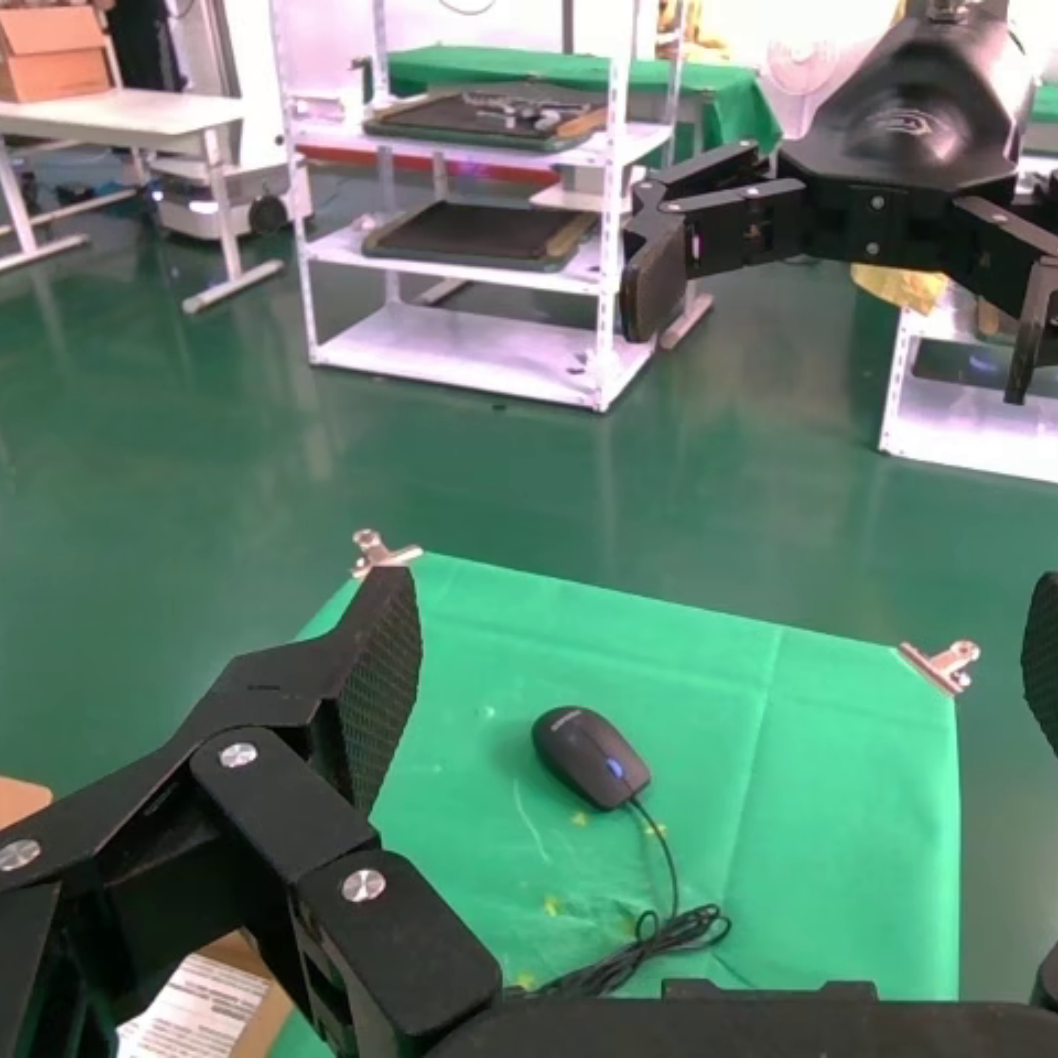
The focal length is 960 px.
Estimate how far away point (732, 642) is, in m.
0.890
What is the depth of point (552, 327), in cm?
299.5
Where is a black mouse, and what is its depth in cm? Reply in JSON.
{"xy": [580, 743], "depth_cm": 72.9}
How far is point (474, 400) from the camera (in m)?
2.603
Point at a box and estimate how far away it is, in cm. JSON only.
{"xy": [27, 49], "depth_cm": 290.1}
